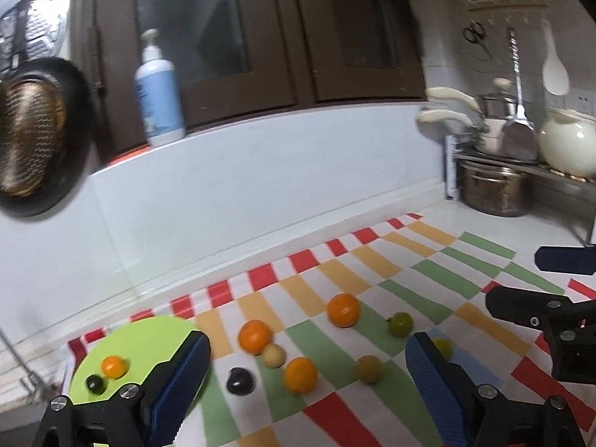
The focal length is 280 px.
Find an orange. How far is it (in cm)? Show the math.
Location: (301, 375)
Opposite edges: (283, 375), (318, 375)
Apparent span = 318 − 283 = 35 px
True span ≈ 3.3 cm
Depth = focal length × true span / apparent span = 280 × 3.3 / 35 = 26.4 cm
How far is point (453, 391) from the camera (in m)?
0.070
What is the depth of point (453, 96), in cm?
45.3
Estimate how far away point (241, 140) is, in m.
0.380
